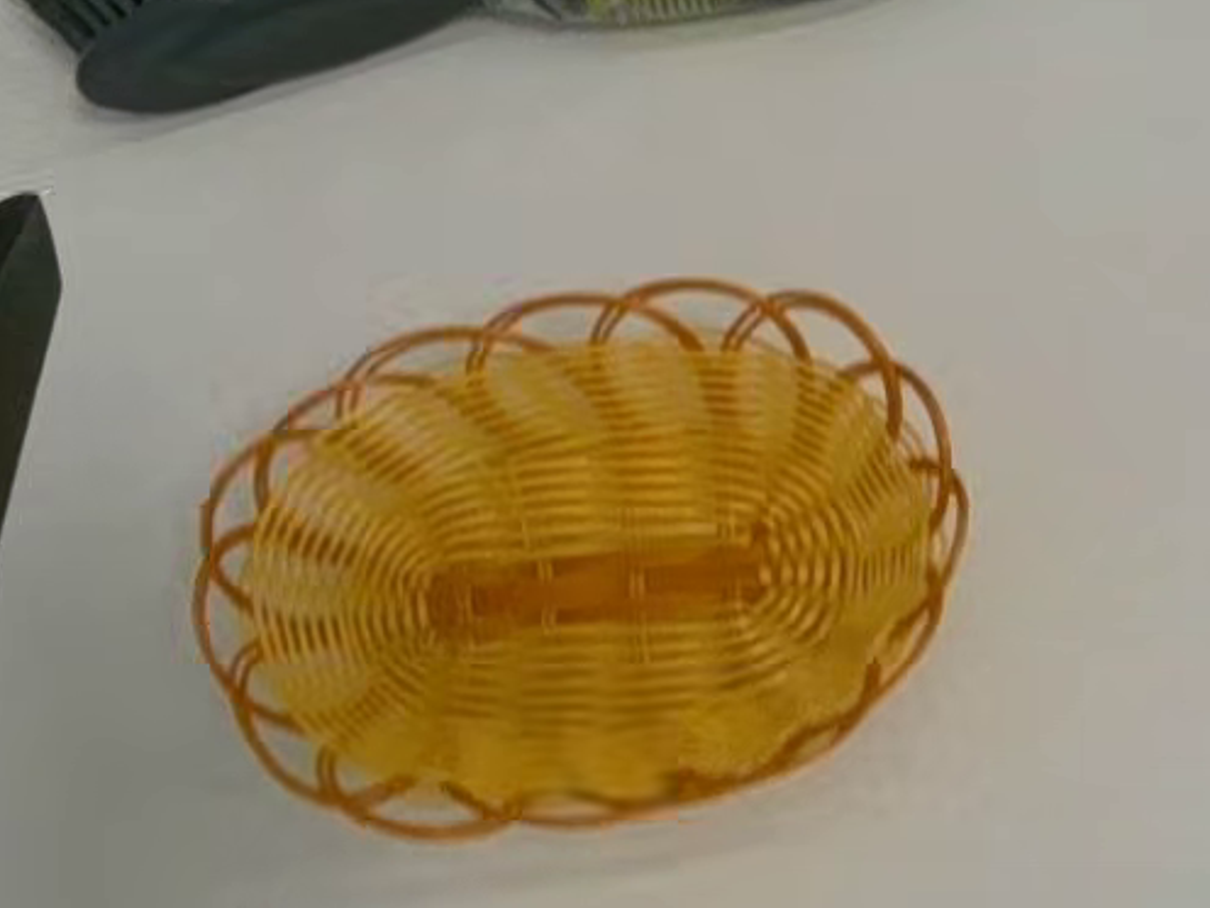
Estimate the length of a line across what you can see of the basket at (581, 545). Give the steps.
True size ≈ 18.4 cm
Edges: (207, 663), (950, 458)
Size in the image = √((950 - 207)² + (663 - 458)²) = 771 px
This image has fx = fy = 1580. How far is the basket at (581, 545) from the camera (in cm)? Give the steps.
Depth = focal length × true size / size in the image = 1580 × 18.4 / 771 = 37.7 cm
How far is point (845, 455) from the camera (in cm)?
38.3
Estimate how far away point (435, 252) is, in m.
0.470
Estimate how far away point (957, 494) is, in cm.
37.2
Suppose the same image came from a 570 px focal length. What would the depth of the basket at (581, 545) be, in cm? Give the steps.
Depth = focal length × true size / size in the image = 570 × 18.4 / 771 = 13.6 cm
